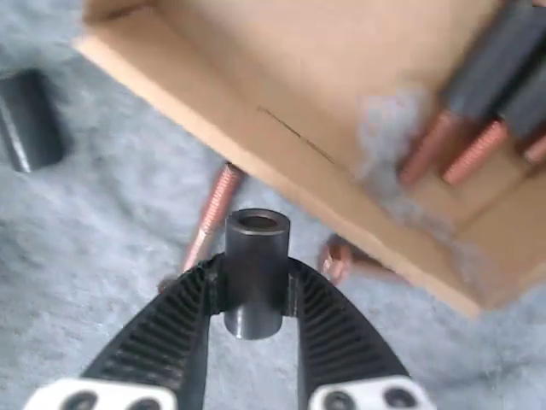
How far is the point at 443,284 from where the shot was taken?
0.431ft

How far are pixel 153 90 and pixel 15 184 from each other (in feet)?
0.328

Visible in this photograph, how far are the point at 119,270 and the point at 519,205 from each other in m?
0.175

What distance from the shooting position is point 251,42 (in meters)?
0.135

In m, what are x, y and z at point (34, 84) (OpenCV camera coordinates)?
(-0.090, -0.044, 0.140)

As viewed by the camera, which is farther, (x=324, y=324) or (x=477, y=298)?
(x=477, y=298)

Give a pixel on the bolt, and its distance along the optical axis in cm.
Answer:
(213, 217), 16.2 cm

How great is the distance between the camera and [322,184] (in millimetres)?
130

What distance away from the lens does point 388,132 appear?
14.4cm

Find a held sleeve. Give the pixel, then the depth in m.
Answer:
(257,248), 0.106 m

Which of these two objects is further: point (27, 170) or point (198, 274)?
point (27, 170)

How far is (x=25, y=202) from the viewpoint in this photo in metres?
0.167

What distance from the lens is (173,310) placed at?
3.88 inches

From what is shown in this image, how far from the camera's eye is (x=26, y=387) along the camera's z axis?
22.2cm

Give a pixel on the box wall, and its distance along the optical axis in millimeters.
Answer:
(281, 155), 126 millimeters

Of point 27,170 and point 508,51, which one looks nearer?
point 508,51

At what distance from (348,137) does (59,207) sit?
4.98 inches

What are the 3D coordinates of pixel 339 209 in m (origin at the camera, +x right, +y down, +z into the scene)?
(0.019, 0.001, 0.124)

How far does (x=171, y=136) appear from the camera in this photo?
0.152m

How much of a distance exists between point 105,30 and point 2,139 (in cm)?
7.4
